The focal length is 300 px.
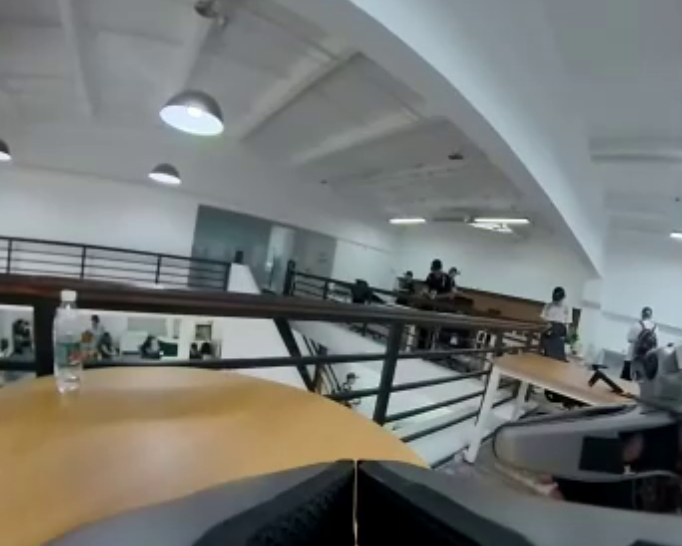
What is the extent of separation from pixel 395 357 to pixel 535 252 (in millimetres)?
5463

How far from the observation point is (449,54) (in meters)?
1.338

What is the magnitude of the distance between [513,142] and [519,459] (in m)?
2.175

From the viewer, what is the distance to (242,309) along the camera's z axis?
3.033 ft

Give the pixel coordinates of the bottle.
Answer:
[68,341]

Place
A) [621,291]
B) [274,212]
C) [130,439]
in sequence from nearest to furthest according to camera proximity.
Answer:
[130,439], [621,291], [274,212]

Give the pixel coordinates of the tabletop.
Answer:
[50,453]

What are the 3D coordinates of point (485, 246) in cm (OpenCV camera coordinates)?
(301.4, -61.5, 596.1)

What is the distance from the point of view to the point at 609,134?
2.811 metres

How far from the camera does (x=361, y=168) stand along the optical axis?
5973 mm

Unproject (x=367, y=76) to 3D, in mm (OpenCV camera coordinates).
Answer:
(304, -2377, 3364)

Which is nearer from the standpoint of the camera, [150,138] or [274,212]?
[150,138]

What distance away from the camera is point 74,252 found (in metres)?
4.333

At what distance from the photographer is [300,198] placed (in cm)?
696.5

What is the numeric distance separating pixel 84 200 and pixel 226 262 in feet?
9.635

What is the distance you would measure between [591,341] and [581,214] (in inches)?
117.71

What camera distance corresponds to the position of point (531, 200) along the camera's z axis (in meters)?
2.480

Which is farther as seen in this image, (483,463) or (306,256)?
(306,256)

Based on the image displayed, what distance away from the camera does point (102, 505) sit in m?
0.273
